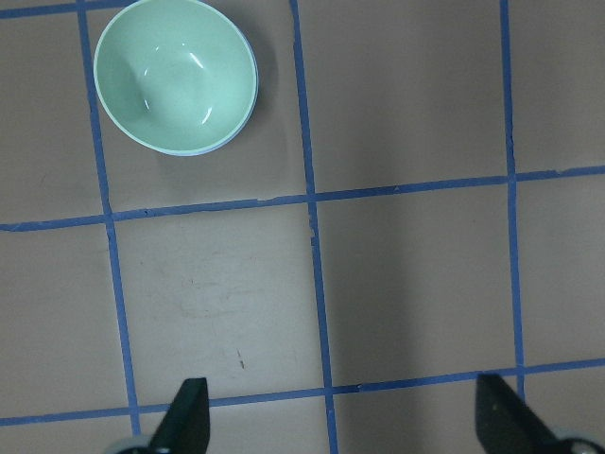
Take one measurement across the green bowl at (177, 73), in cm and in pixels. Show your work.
True span ≈ 15.6 cm
Opposite edges: (95, 78), (257, 78)
Apparent span = 257 - 95 = 162 px
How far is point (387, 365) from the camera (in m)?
0.54
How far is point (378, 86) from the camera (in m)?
0.51
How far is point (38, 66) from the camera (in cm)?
50.3
